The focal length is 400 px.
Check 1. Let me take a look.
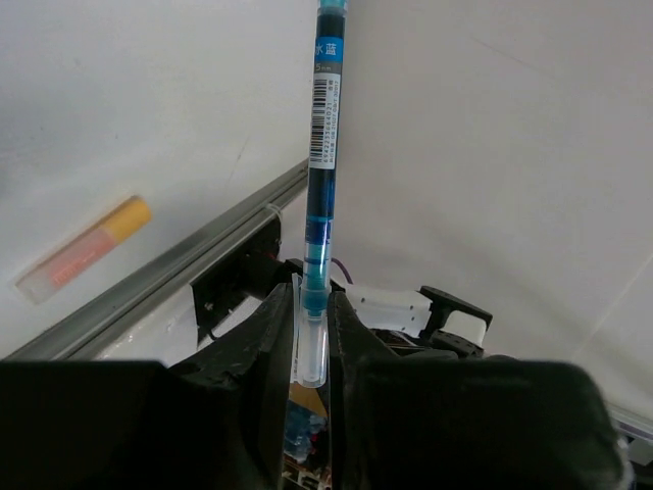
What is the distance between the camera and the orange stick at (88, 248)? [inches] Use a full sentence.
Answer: The orange stick at (88, 248) appears at a camera distance of 12.7 in.
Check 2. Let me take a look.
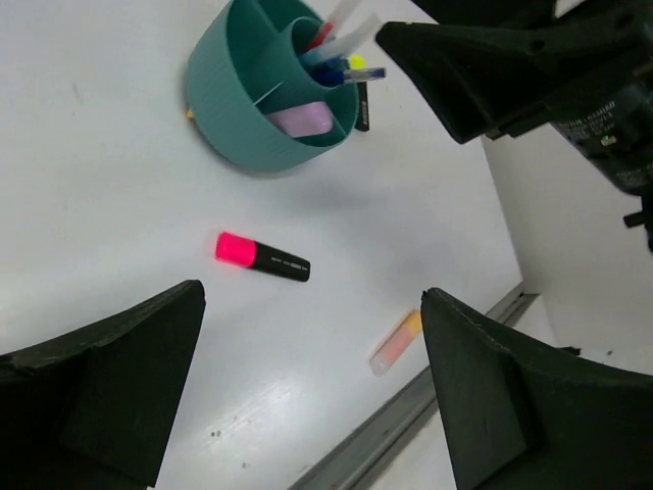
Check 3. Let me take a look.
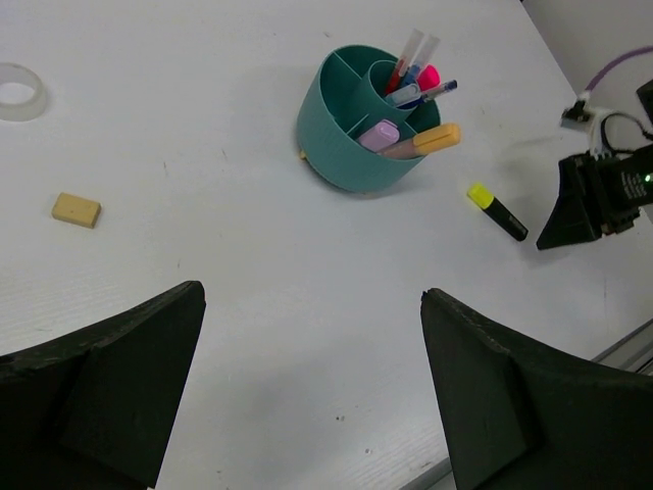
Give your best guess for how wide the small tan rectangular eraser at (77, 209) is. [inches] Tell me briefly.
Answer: The small tan rectangular eraser at (77, 209) measures 0.9 in across.
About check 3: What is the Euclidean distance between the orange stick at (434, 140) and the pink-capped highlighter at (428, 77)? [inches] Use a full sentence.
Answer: In the real scene, the orange stick at (434, 140) and the pink-capped highlighter at (428, 77) are separated by 2.7 in, point to point.
